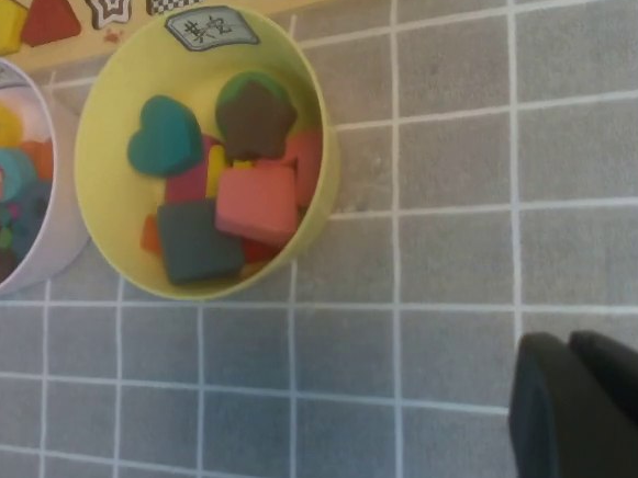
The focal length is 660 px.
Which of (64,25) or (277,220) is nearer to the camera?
(277,220)

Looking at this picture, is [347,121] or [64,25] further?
[64,25]

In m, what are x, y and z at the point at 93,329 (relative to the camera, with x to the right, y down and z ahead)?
(-0.117, 0.047, 0.345)

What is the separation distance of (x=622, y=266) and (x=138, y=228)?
0.676 feet

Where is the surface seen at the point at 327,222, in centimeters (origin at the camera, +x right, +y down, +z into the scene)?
(0.4, -0.8, 29.8)

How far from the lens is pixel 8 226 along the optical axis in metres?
0.339

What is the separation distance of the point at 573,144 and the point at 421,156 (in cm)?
6.0

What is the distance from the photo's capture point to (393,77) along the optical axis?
0.961 ft

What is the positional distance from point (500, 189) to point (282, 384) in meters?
0.128

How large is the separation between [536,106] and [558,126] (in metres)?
0.012

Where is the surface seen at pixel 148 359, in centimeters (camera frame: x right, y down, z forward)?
(-8.5, 6.0, 32.9)

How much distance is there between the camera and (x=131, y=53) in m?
0.294

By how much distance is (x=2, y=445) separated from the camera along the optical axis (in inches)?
14.29

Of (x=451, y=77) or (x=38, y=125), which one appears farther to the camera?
(x=38, y=125)

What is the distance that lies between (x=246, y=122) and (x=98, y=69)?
0.363 feet

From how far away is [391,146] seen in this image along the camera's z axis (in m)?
0.290

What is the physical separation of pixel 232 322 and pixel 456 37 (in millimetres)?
161

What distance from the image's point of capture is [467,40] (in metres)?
0.282

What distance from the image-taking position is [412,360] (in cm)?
27.7

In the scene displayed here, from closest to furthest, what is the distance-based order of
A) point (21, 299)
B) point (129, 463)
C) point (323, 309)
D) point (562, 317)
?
point (562, 317), point (323, 309), point (129, 463), point (21, 299)

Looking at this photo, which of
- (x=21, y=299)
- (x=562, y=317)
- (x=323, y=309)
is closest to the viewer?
(x=562, y=317)

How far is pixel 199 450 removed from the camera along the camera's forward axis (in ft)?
1.027

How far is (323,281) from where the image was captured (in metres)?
0.296
